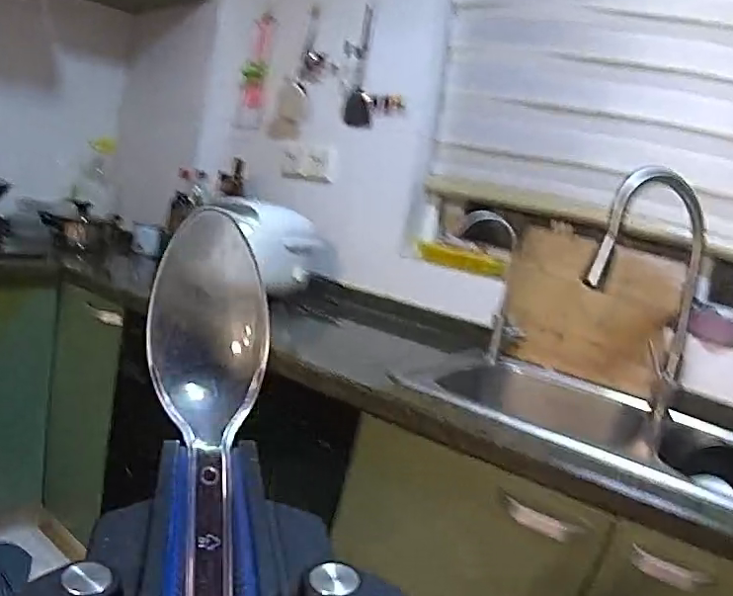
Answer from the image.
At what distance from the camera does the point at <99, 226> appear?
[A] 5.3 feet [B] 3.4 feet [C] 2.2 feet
[A]
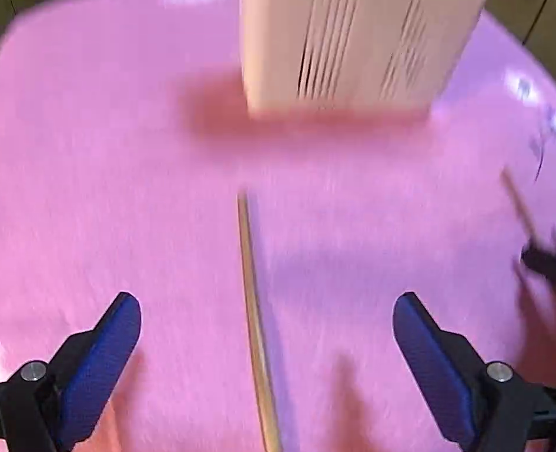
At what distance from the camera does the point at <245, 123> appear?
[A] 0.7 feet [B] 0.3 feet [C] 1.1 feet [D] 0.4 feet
[A]
